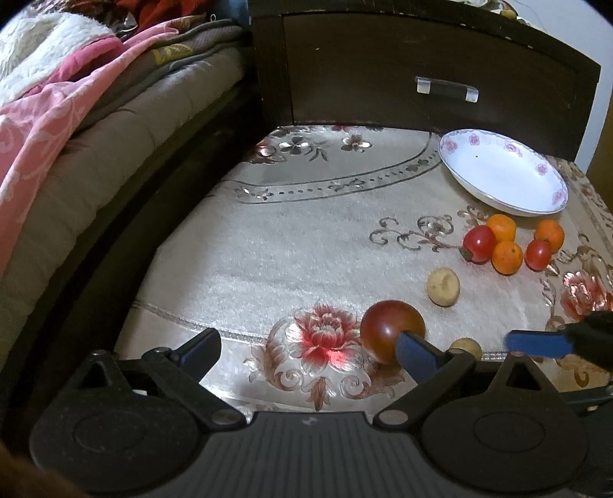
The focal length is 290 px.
**Who's farther from the camera here, the metal handle at (446, 89) or the large dark red tomato at (391, 330)?**
metal handle

**At what distance from the camera does the surface at (413, 166) appear (cm)? Number only.**
32.6

**How far is the white flowered plate at (506, 172) from me, looking through this camera (cm)? Number only.**
30.2

